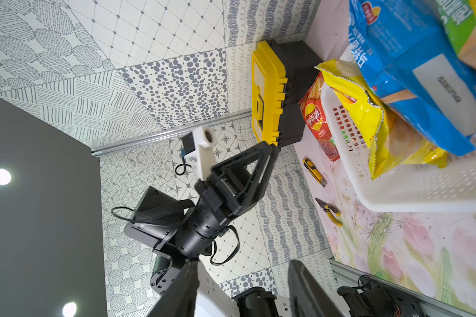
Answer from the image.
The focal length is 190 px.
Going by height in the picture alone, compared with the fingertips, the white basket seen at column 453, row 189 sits higher.
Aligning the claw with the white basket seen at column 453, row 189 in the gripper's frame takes 27.8 centimeters to the right and 5.1 centimeters down.
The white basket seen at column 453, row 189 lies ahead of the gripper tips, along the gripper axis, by 14.7 centimeters.
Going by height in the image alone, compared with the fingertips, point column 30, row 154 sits higher.
